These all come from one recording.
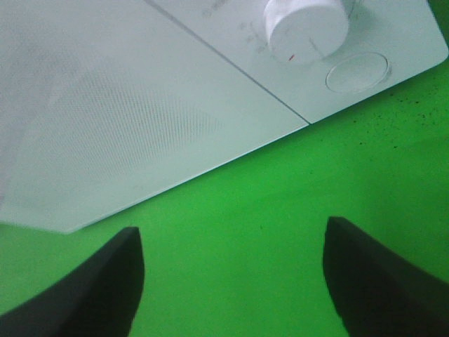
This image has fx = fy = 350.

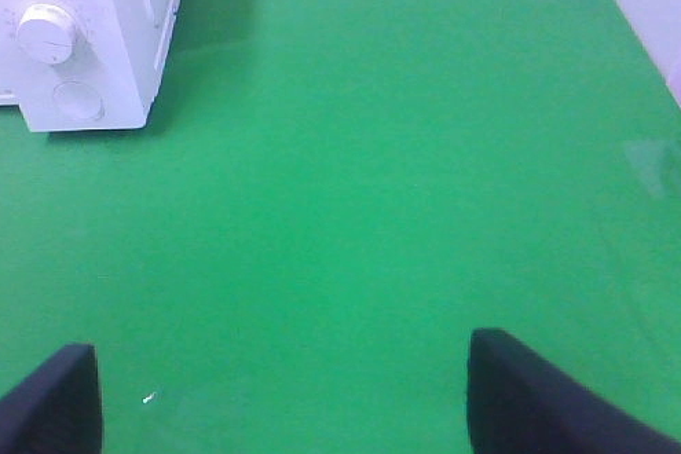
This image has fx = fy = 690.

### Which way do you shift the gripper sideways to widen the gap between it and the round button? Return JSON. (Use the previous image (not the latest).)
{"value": "left"}

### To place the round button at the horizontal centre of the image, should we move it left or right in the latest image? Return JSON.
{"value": "right"}

